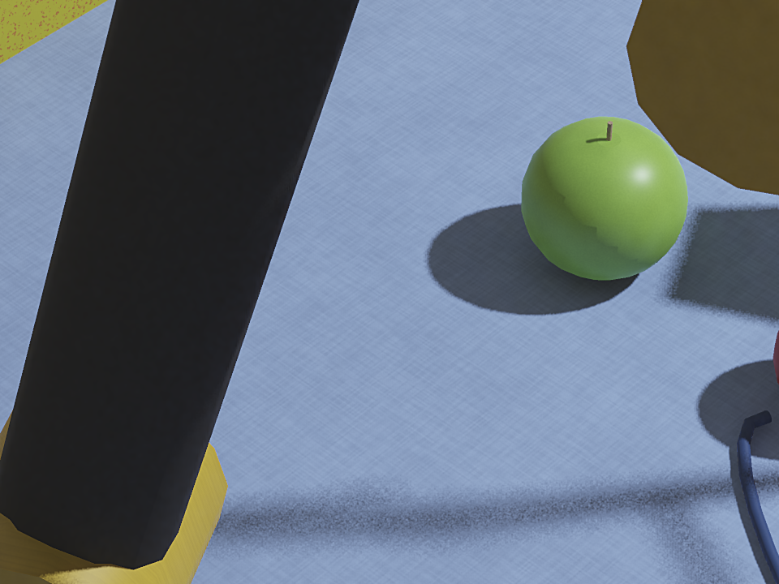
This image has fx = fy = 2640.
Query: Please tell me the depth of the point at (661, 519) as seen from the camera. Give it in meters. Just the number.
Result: 1.18
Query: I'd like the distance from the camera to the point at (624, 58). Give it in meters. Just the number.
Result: 1.42
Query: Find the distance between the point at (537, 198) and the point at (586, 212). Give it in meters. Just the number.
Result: 0.03
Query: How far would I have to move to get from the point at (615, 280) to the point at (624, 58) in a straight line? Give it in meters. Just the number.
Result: 0.18
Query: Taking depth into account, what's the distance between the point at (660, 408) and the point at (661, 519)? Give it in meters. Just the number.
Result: 0.07
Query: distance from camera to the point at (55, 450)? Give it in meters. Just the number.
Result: 0.86
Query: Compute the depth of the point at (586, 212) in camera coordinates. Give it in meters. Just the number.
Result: 1.24
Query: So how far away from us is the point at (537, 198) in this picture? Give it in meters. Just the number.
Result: 1.26
